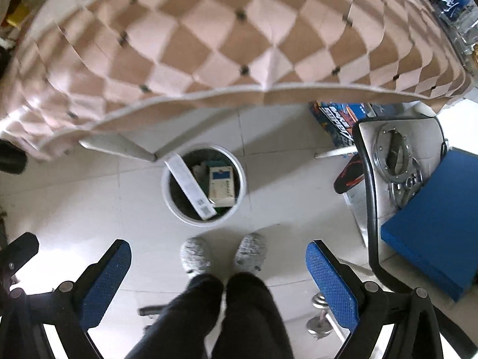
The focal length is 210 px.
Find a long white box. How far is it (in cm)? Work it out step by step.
Pixel: (191, 186)
Endpoints: (169, 156), (211, 217)
Span in pixels = sqrt((211 - 169)^2 + (217 - 156)^2) = 74 px
Actual span: about 21.0 cm
Distance from the camera = focal length * actual span / span in pixels = 210 * 21.0 / 74 = 59.6 cm
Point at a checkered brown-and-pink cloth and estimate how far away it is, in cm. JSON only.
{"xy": [220, 35], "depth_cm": 15.7}
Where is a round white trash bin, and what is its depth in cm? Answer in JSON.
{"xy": [167, 200], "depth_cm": 60.6}
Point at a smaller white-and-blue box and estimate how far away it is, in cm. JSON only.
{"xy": [221, 186], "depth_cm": 61.1}
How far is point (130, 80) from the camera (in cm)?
19.3
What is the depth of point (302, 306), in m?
0.787
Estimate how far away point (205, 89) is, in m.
0.236
